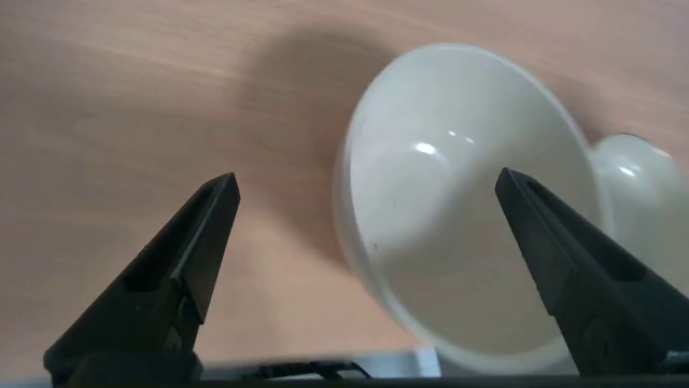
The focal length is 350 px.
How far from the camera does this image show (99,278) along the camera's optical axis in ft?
0.506

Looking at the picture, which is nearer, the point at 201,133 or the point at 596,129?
the point at 201,133

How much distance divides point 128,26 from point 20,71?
0.052 metres

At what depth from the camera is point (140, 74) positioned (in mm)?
177

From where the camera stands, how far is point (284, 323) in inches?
7.00

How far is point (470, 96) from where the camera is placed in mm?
183

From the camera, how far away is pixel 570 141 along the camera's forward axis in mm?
179

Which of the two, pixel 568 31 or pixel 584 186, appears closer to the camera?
pixel 584 186

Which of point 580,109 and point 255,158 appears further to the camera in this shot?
point 580,109

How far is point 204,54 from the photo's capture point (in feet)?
0.625

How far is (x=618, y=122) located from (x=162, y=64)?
0.361m

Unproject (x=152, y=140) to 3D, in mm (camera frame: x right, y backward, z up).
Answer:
(-95, -174, 28)

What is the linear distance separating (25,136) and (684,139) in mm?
509

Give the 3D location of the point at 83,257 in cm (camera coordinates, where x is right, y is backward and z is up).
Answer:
(-11.5, -15.4, -2.6)

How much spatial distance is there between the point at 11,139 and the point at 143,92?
2.29 inches

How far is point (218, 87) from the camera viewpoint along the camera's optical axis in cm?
19.0

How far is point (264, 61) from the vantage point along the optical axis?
0.202 meters

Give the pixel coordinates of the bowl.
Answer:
(462, 217)
